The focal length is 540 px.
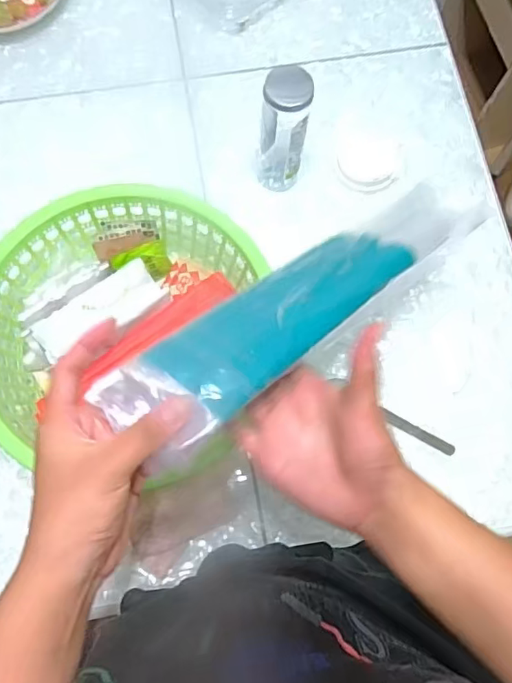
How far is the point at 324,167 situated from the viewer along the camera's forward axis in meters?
0.732

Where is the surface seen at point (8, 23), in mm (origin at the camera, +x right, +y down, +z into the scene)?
(-345, -442, 759)

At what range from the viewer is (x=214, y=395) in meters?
0.340

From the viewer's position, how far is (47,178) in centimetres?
72.1

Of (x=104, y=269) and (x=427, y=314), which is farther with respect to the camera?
(x=427, y=314)

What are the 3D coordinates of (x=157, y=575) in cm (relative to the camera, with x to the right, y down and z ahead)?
(-10.8, 25.7, 59.0)

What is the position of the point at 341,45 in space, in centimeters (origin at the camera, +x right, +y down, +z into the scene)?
(12.3, -42.4, 78.8)

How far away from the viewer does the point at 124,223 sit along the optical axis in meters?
0.634

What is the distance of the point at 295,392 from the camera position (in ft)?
1.330

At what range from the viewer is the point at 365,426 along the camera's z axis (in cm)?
35.6

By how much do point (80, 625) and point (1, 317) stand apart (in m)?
0.377

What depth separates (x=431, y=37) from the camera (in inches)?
31.25

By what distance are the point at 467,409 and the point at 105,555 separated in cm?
49.5

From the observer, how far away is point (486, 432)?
659 mm

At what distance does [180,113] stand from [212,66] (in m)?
0.087

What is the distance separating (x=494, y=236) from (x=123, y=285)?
0.477 meters

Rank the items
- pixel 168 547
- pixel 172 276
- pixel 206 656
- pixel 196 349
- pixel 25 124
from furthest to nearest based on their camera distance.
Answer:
1. pixel 25 124
2. pixel 172 276
3. pixel 168 547
4. pixel 196 349
5. pixel 206 656

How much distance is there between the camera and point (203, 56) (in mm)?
768

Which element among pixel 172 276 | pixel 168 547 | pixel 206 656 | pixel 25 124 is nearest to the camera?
pixel 206 656

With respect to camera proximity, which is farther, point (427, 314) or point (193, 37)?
point (193, 37)

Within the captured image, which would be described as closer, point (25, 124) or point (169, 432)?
point (169, 432)

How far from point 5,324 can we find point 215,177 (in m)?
0.328

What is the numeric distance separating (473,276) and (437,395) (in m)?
0.162
